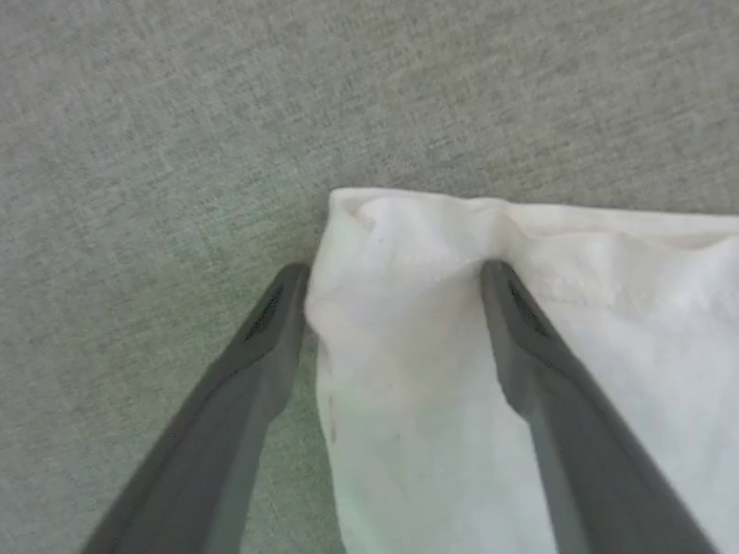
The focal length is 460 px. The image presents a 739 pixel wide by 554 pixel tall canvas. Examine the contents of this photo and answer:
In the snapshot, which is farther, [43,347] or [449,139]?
[43,347]

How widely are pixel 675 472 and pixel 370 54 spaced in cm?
11.4

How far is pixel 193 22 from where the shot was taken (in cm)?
8.8

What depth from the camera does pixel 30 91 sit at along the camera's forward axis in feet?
0.32

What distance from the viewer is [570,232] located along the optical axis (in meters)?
0.09

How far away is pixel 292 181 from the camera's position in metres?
0.09

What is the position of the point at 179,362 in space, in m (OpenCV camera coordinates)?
(-0.045, 0.020, 0.110)

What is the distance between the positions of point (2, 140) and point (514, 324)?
4.69 inches

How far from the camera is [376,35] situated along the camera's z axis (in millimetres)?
83

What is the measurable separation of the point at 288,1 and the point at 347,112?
0.94 inches

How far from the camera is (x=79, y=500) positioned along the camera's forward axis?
0.13 m

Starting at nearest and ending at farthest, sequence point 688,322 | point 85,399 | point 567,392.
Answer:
1. point 567,392
2. point 688,322
3. point 85,399

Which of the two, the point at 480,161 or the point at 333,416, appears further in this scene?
the point at 333,416

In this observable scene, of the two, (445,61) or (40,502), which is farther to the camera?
(40,502)

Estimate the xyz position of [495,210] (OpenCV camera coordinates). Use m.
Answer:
(0.026, -0.014, 0.093)

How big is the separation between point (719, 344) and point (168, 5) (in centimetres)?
13.6

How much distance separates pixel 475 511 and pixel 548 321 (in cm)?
5.7

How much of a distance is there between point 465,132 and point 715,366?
0.250 ft

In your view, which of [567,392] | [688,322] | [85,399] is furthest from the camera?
[85,399]

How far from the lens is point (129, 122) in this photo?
0.313ft

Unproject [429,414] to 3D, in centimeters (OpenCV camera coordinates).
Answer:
(1.4, 3.2, 11.0)

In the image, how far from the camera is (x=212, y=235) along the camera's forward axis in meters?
0.10

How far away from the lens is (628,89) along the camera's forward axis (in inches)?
3.11
